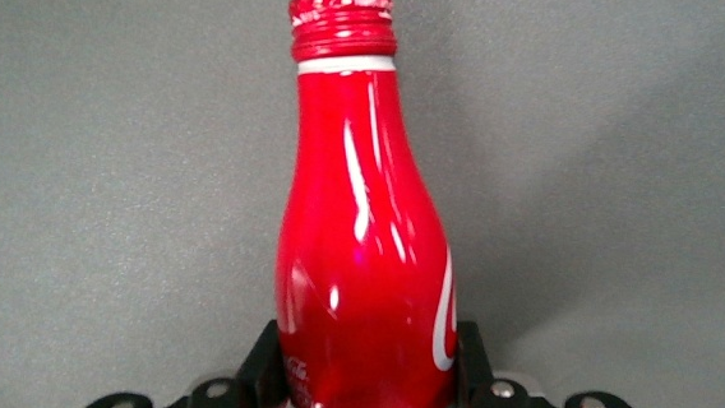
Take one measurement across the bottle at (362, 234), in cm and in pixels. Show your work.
True span ≈ 4.2 cm
Opposite edges: (280, 239), (442, 230)
Span in pixels = √((442 - 280)² + (239 - 230)²) = 162 px
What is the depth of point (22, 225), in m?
0.17
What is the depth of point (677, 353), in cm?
16.7
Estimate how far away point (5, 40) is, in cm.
16.4
